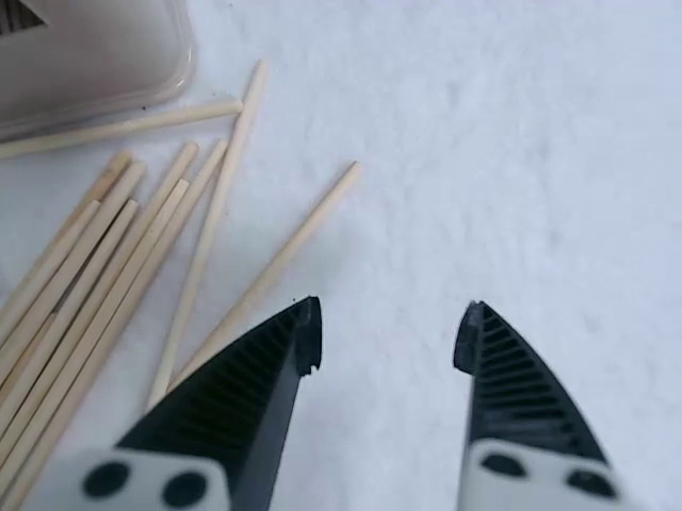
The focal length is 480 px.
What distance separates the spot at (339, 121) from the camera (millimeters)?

about 210 millimeters

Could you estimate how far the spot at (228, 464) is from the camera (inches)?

about 3.1 inches

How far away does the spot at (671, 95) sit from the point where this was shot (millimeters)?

about 215 millimeters

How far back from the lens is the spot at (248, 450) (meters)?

about 0.083 meters

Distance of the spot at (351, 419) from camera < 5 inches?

no

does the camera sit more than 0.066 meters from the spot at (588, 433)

yes

